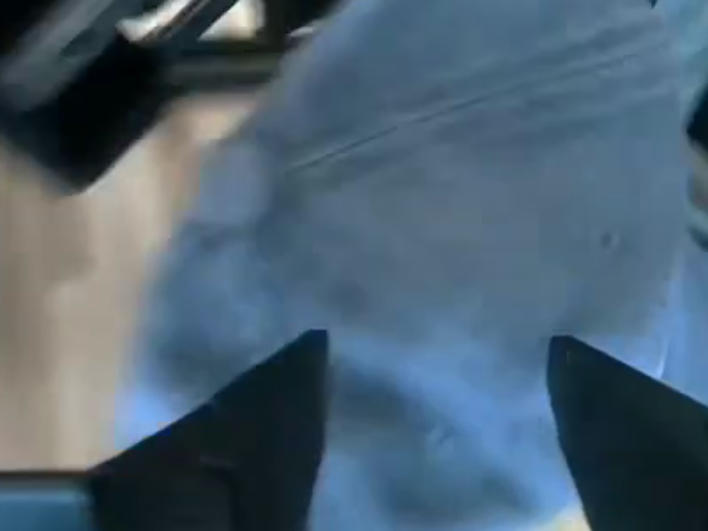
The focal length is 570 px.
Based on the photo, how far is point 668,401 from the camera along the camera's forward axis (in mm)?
74

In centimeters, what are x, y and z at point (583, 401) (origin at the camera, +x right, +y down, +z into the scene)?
(3.7, 2.2, 8.8)

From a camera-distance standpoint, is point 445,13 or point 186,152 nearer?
point 445,13

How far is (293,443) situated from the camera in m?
0.080

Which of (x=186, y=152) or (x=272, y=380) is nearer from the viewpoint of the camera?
(x=272, y=380)

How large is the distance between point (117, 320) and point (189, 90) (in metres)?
0.280

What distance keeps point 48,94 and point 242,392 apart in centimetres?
7.6

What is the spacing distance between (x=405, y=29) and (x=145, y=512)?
116mm

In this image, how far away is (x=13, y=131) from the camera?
0.363ft

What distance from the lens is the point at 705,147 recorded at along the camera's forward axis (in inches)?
85.56

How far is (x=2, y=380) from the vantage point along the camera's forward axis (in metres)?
0.396

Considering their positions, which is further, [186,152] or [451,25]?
[186,152]

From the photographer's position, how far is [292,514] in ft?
0.269

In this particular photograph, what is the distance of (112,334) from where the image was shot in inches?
16.90

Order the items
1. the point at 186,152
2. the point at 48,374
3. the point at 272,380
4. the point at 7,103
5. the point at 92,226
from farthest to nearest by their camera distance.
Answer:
the point at 186,152 > the point at 92,226 > the point at 48,374 > the point at 7,103 > the point at 272,380

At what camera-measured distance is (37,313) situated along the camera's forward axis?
43.1 centimetres

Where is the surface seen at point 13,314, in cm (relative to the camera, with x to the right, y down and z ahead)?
(-24.2, 3.5, 42.7)

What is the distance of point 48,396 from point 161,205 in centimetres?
18.6

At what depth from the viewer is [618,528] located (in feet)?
0.256

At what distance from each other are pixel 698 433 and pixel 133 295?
1.442 feet

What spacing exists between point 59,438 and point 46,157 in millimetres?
318

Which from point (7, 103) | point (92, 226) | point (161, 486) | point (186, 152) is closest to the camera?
point (161, 486)

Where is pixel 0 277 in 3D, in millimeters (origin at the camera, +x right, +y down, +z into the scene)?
(-261, 9, 444)
